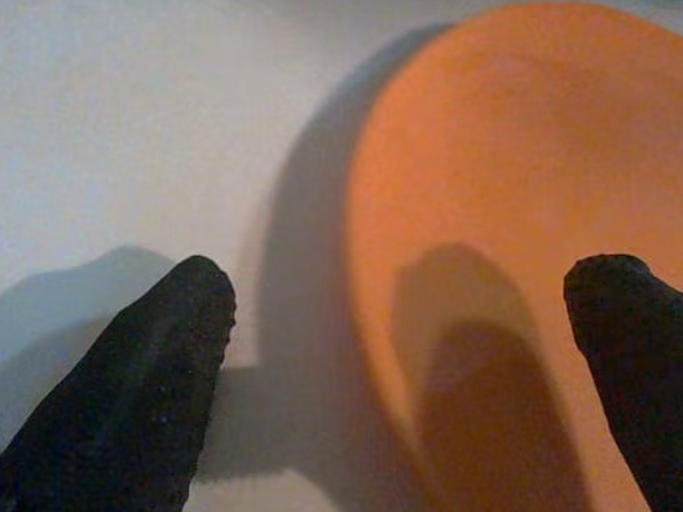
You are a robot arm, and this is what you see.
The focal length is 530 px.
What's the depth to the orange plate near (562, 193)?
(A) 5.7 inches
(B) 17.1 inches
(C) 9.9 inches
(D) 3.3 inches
(A) 5.7 inches
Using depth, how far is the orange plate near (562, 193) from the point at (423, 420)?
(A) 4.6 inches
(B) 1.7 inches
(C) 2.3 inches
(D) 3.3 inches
(D) 3.3 inches
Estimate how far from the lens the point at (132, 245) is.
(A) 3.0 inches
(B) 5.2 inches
(B) 5.2 inches
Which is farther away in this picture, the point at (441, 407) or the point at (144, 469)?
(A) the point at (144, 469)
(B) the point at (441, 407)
(B) the point at (441, 407)
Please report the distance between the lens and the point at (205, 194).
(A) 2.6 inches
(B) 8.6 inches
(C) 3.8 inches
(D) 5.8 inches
(D) 5.8 inches
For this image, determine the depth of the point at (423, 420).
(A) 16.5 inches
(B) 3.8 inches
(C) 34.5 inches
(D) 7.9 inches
(B) 3.8 inches
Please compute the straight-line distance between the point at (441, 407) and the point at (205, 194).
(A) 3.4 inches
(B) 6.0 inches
(A) 3.4 inches
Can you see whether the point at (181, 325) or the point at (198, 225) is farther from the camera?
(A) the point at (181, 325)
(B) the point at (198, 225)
(B) the point at (198, 225)
